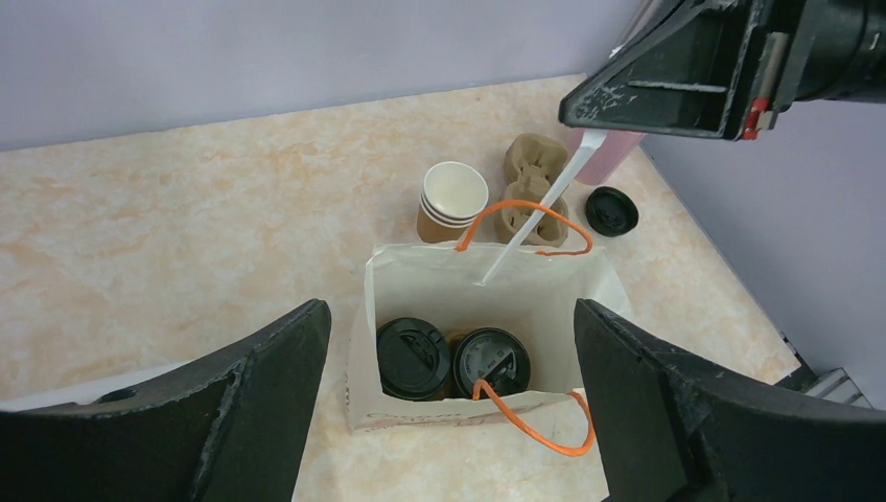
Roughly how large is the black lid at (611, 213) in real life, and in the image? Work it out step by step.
Physical size ≈ 8.9 cm
Edge pixels: (596, 190), (624, 233)
Apparent size = sqrt((624 - 596)^2 + (233 - 190)^2) = 51 px
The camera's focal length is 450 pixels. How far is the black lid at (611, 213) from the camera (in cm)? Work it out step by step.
Distance from the camera = focal length * physical size / apparent size = 450 * 8.9 / 51 = 78.5 cm
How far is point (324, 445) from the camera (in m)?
0.515
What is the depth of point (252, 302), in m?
0.572
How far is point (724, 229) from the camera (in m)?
0.886
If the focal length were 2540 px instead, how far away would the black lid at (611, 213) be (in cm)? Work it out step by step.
Distance from the camera = focal length * physical size / apparent size = 2540 * 8.9 / 51 = 443.3 cm
